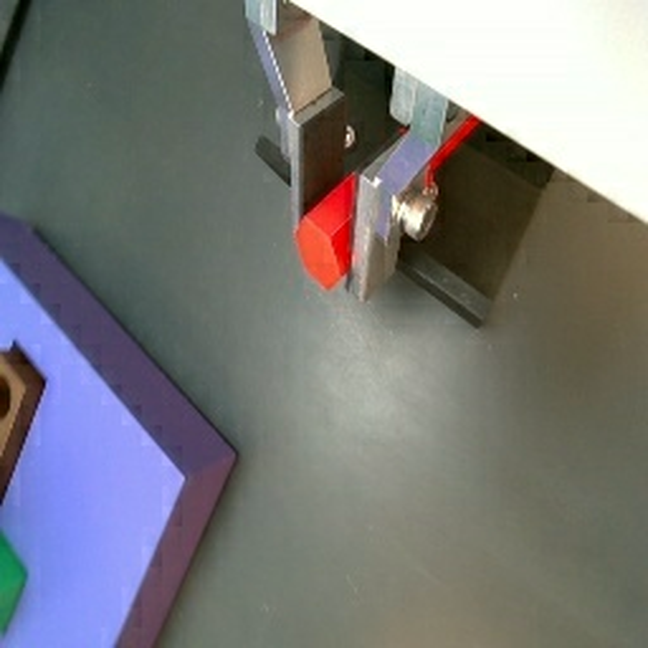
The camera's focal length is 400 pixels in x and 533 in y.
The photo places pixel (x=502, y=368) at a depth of 7.7 inches.
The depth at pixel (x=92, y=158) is 11.4 inches.
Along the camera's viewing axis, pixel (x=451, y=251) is 7.9 inches out.
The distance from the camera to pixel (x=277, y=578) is 9.1 inches.
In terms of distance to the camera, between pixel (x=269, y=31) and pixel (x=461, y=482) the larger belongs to pixel (x=461, y=482).
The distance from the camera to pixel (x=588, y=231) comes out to 7.3 inches.
